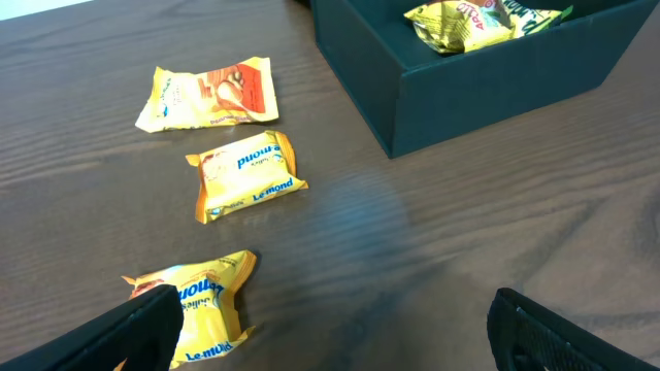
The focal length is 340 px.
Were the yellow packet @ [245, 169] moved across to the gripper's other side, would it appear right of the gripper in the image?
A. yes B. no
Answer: A.
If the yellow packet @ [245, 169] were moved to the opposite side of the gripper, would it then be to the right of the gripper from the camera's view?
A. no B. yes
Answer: B.
